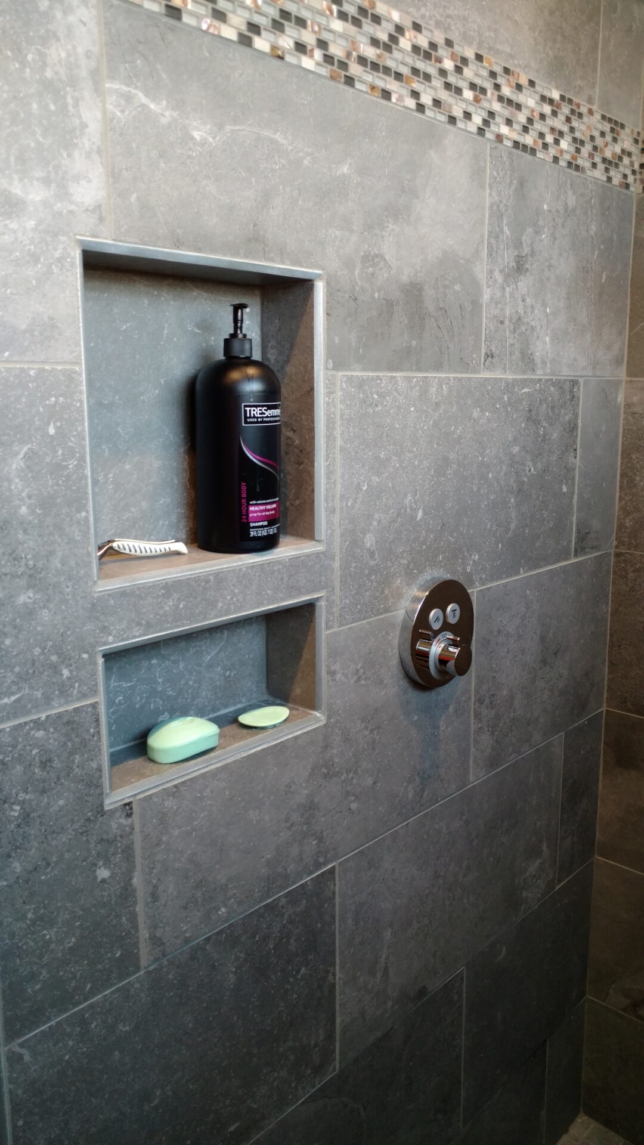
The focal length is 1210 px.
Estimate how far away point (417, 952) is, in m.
1.704
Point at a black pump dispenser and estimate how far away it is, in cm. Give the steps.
Location: (236, 449)
Endpoints: (236, 302), (236, 552)
Size in the image = 552 - 302 = 250 px
Actual size ≈ 27.4 cm
Depth = focal length × actual size / size in the image = 1210 × 27.4 / 250 = 132.6 cm
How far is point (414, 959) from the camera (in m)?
1.701
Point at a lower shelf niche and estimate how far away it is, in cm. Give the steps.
Location: (207, 690)
Endpoints: (104, 736), (315, 640)
Size in the image = √((315 - 104)² + (736 - 640)²) = 232 px
Actual size ≈ 27.5 cm
Depth = focal length × actual size / size in the image = 1210 × 27.5 / 232 = 143.4 cm
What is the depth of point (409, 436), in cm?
154.5
